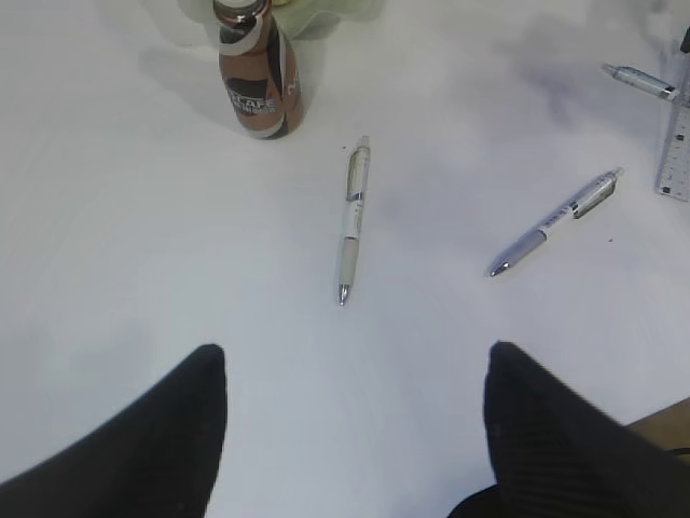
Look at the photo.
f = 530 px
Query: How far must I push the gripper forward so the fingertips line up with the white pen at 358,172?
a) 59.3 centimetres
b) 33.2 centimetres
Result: b) 33.2 centimetres
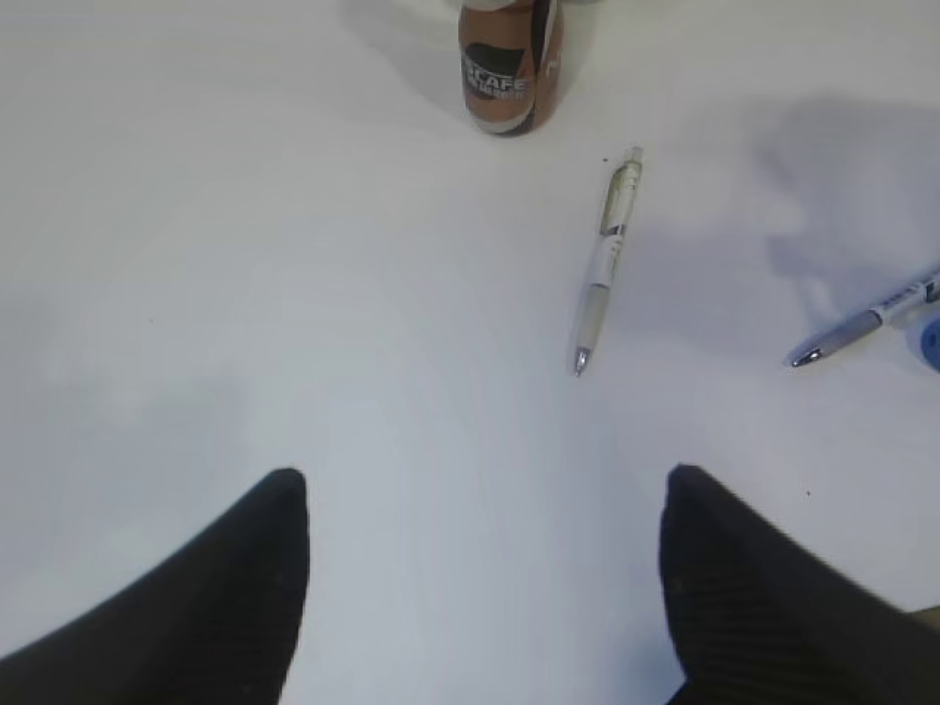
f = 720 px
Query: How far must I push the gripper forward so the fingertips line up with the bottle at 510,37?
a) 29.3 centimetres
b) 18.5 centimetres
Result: a) 29.3 centimetres
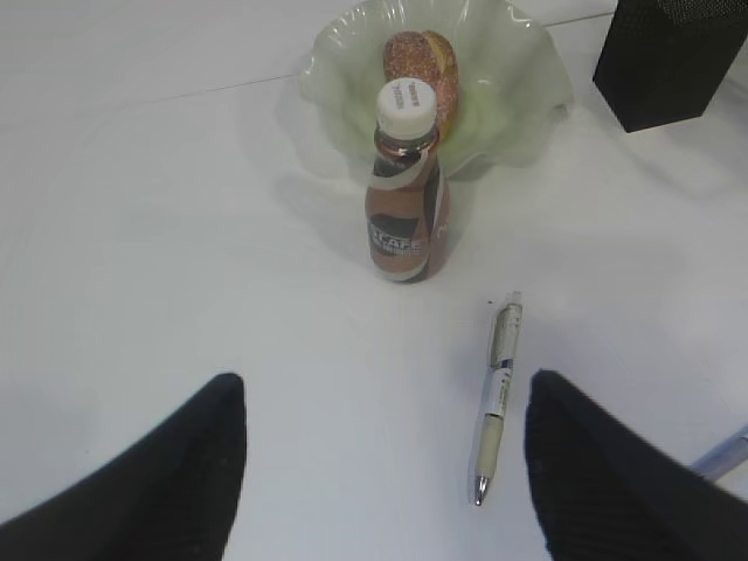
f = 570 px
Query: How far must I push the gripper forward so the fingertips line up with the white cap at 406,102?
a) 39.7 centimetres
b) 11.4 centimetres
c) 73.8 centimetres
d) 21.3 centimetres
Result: d) 21.3 centimetres
